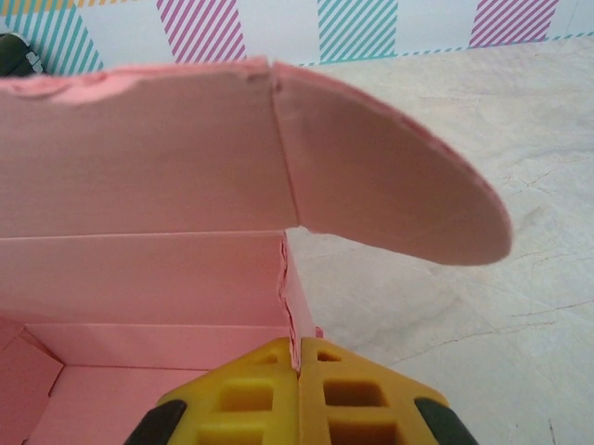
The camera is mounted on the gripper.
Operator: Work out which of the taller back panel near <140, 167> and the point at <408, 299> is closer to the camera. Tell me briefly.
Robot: Should be the taller back panel near <140, 167>.
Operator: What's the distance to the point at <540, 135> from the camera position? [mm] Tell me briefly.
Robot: The camera is 293 millimeters from the point at <540, 135>.
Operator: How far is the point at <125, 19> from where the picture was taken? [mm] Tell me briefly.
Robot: Somewhere near 396 millimeters.
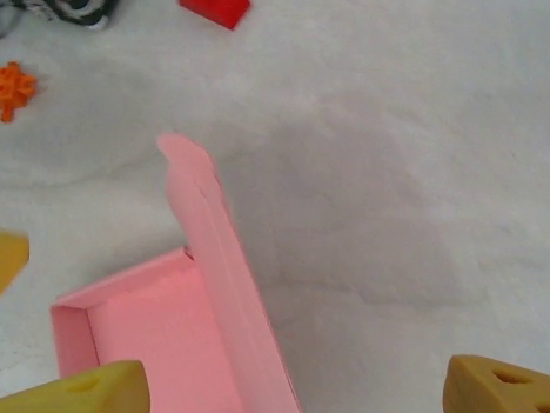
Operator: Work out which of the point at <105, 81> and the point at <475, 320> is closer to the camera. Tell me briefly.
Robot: Should be the point at <475, 320>.
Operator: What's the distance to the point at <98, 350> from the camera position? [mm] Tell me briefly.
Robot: The camera is 362 millimeters from the point at <98, 350>.
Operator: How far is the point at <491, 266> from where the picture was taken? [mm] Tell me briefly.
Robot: Somewhere near 339 millimeters.
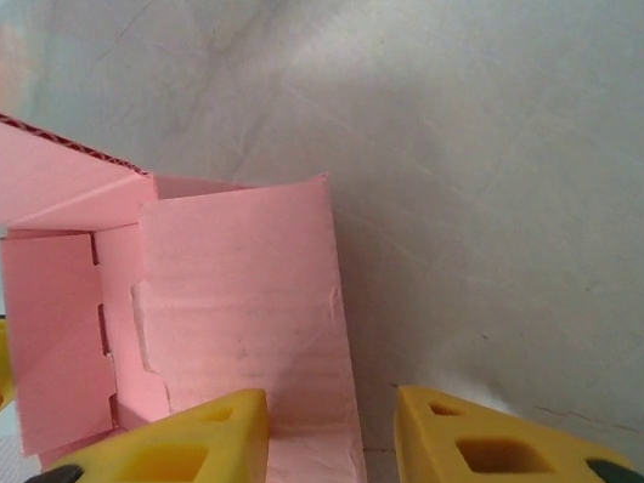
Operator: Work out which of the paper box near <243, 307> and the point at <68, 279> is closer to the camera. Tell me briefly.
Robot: Should be the paper box near <243, 307>.
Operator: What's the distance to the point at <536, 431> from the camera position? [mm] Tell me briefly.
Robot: The camera is 71 millimeters from the point at <536, 431>.
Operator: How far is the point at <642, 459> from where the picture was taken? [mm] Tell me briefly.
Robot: Somewhere near 79 millimeters.
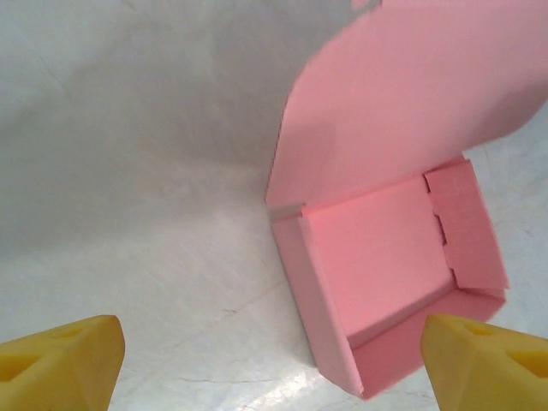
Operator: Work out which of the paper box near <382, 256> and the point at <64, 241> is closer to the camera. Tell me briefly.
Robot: Should be the point at <64, 241>.
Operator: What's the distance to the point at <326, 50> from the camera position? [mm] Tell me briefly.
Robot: The camera is 108 millimeters from the point at <326, 50>.
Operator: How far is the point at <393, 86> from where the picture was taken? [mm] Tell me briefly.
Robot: Somewhere near 139 millimeters.
